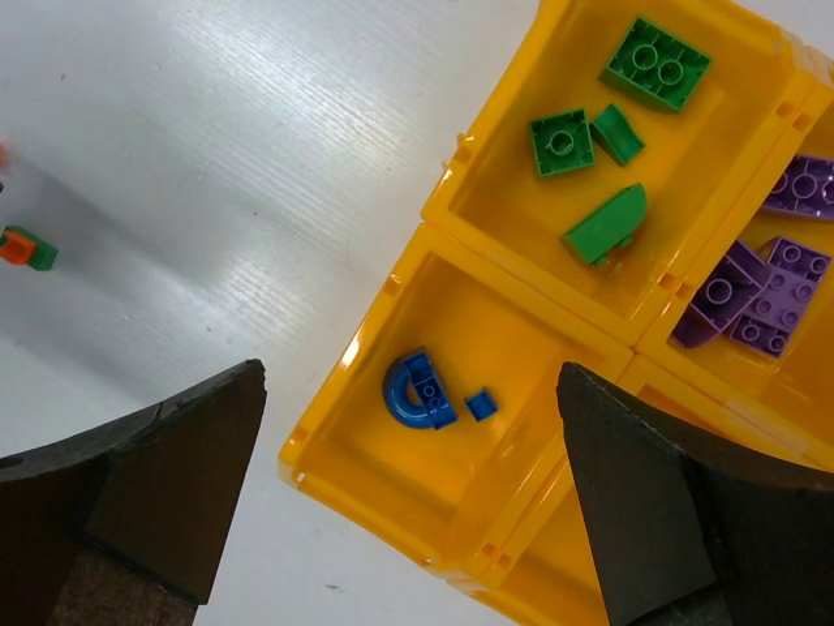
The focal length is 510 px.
Input: How far is the blue arch at [417, 390] beyond where the jaws currently end, along the gripper axis? [cm]
Output: 7.9
Input: Measured only along the gripper's pointing direction, how far away from the fingertips is the yellow tray at [438, 215]? [cm]
Output: 10.6
Input: Distance, please: fingertips to the tiny blue brick at [481, 407]. [cm]
Output: 18.1
Input: What lateral offset do the fingertips have to make up to be aligned with the yellow tray at [438, 215]? [cm] Use signs: + is right.
Output: 1.0
